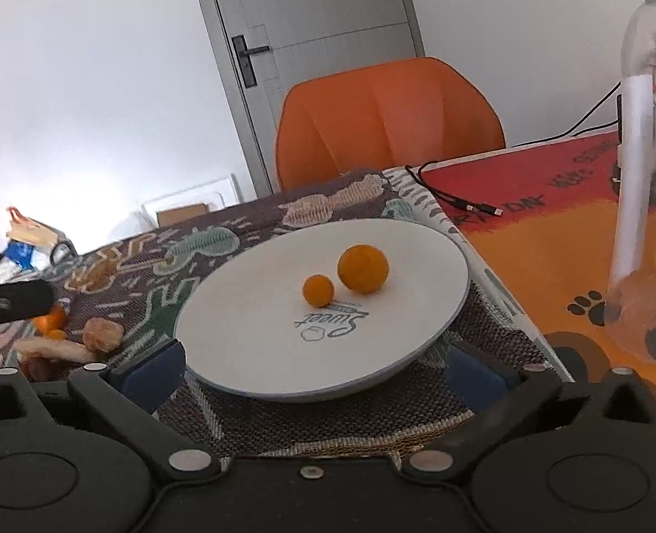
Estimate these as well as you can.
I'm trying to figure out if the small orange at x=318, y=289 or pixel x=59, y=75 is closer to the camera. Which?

The small orange at x=318, y=289.

